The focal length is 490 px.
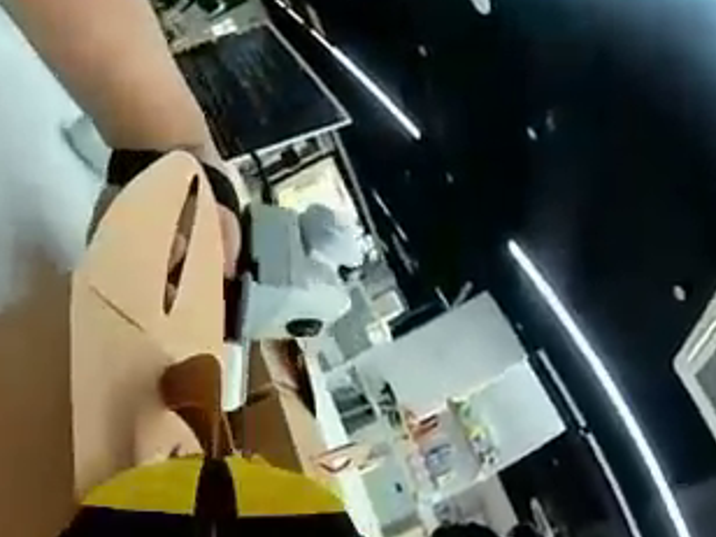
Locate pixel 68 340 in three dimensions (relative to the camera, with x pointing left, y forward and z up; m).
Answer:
(0.070, 0.104, -0.019)

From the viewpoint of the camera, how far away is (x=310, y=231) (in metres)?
0.279

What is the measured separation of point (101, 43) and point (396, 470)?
10.519 ft

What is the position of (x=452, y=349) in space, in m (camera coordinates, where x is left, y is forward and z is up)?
(-1.005, 5.012, -0.836)

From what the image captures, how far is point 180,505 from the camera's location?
3.23 inches

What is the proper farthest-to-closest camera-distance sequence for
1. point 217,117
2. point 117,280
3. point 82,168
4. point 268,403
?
1. point 217,117
2. point 82,168
3. point 268,403
4. point 117,280

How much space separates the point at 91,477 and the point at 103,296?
5.3 cm

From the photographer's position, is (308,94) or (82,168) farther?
(308,94)

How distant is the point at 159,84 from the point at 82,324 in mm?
179

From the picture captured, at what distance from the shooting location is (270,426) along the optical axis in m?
0.294

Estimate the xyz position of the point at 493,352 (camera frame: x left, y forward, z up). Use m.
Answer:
(-1.453, 4.962, -0.865)

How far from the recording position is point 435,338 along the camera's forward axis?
5.097 m

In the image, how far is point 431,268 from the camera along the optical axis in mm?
5478

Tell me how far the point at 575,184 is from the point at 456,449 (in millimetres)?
2186

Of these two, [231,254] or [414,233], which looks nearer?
[231,254]

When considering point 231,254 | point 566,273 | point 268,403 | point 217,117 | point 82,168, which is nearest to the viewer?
point 231,254

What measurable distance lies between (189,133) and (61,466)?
0.717 feet

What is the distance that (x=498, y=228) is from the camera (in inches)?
181.03

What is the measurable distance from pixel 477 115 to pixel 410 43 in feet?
3.074

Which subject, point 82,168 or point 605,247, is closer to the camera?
point 82,168

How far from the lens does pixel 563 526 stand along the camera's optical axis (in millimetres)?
4782

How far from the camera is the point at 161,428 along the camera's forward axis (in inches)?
4.97

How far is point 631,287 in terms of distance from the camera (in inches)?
119.24
